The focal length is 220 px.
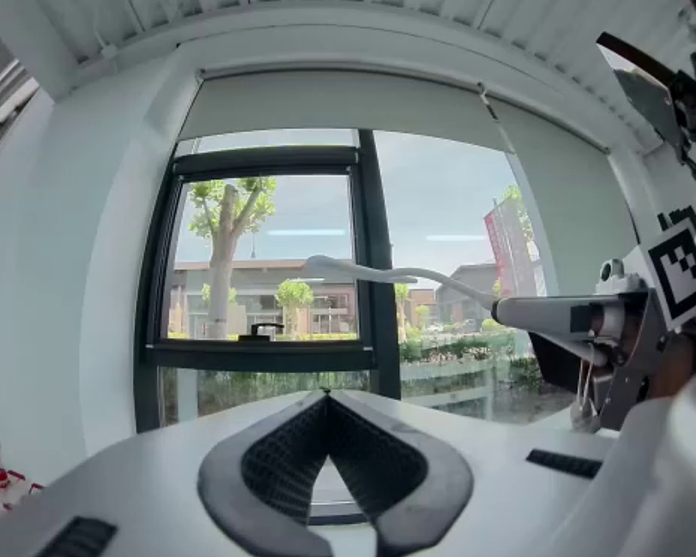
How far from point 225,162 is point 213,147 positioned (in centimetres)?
15.4

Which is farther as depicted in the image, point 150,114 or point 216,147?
point 216,147

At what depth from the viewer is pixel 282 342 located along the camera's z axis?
756 mm

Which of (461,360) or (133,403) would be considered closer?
(133,403)

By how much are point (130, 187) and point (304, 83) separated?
100.4 cm

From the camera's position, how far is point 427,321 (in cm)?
92.6

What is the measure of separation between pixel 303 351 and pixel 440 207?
3.104ft

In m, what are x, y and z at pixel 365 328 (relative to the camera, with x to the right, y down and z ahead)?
(0.065, 0.178, 0.793)

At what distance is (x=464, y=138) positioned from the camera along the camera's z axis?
3.301 ft

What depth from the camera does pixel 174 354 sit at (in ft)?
2.23

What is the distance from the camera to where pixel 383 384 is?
72.4 centimetres

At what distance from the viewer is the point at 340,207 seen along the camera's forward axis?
0.98m

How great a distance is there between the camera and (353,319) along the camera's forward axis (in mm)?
873

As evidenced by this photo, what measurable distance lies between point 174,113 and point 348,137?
0.87 m

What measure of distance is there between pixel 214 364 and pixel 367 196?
86.6 cm

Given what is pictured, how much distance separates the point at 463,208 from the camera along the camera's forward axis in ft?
3.74

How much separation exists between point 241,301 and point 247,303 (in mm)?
26

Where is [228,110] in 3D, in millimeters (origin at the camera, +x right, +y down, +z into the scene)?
(-577, -852, 879)

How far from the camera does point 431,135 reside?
3.187 feet

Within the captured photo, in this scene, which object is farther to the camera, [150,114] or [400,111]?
[400,111]

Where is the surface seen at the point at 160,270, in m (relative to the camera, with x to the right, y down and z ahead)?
(-0.741, -0.035, 0.724)
